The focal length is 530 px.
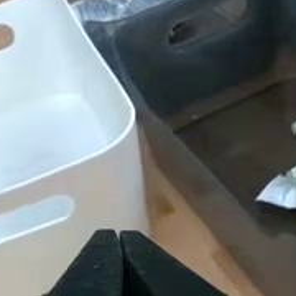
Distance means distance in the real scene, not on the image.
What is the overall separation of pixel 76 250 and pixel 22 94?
182 millimetres

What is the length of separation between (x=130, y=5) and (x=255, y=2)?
14.0cm

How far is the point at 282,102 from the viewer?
35.3cm

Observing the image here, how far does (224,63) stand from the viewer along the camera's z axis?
34.7 cm

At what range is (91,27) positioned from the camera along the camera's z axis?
12.33 inches

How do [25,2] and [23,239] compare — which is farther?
[25,2]

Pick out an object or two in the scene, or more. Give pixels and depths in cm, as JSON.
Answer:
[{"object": "white tray", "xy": [0, 140], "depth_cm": 38.1}]

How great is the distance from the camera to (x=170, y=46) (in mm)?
321

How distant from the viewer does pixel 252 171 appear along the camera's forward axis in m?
0.31

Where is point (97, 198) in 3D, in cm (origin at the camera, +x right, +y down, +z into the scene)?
(-2.3, 2.3, 24.0)

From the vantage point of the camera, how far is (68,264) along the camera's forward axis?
0.26 m

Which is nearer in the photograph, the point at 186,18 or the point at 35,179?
the point at 35,179

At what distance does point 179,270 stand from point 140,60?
0.788 ft

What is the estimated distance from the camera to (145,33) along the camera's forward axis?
30.9 centimetres

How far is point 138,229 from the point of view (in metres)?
0.27

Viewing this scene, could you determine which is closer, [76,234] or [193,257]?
[76,234]

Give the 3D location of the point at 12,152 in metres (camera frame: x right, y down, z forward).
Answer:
(-0.096, 0.003, 0.368)

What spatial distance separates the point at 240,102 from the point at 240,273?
0.13 meters
